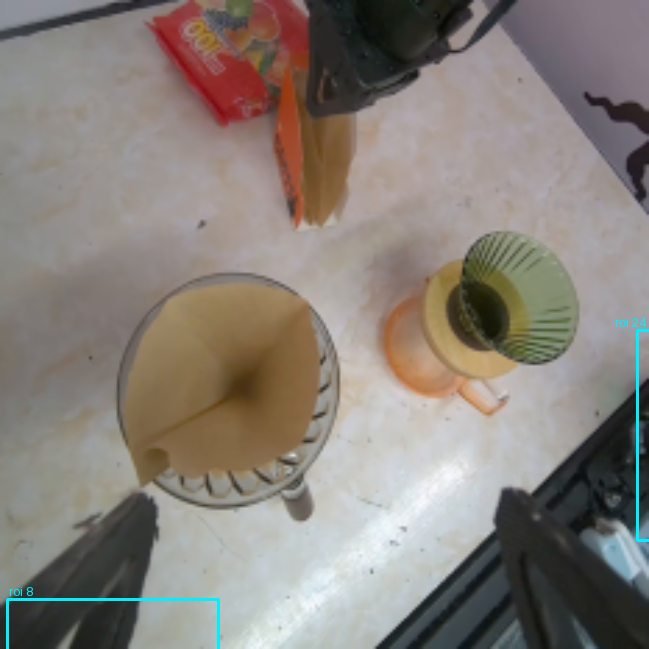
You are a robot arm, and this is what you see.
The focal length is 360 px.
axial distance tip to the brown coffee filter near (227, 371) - 132 millimeters
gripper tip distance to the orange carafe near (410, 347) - 263 millimeters
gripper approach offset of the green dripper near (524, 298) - 213 millimeters
